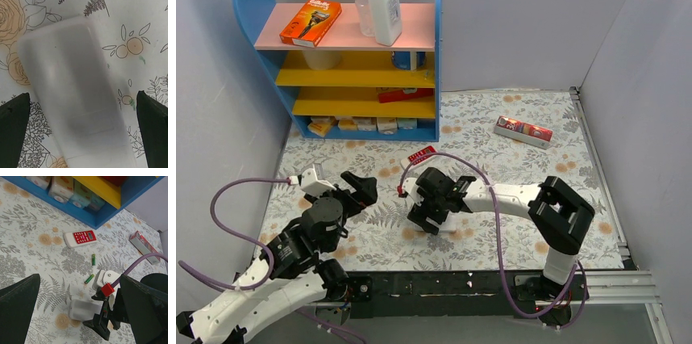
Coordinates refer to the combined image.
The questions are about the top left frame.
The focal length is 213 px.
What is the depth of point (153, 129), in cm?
11.1
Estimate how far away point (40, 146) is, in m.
0.184
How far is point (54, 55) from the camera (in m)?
0.136
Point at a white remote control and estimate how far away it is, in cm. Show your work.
Location: (77, 111)
Endpoints: (46, 118), (113, 91)
Apparent size = √((113 - 46)² + (118 - 91)²) = 72 px
True size ≈ 5.2 cm
Depth = focal length · true size / apparent size = 213 · 5.2 / 72 = 15.4 cm
